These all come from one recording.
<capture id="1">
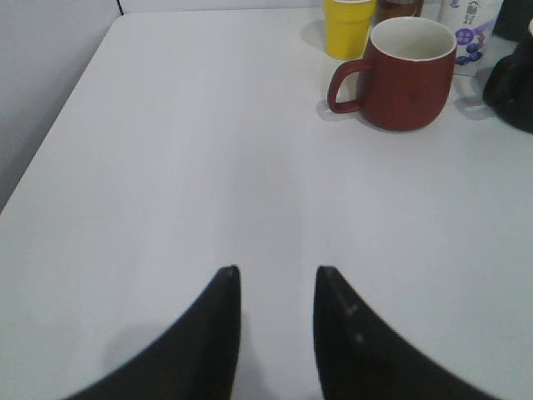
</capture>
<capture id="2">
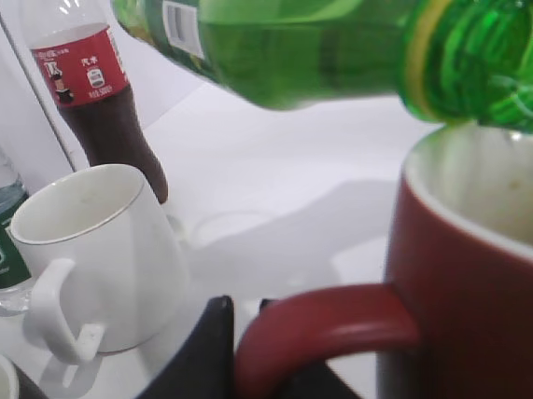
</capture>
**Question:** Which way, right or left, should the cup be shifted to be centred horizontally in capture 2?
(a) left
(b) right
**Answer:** a

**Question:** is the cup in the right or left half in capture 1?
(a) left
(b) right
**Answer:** b

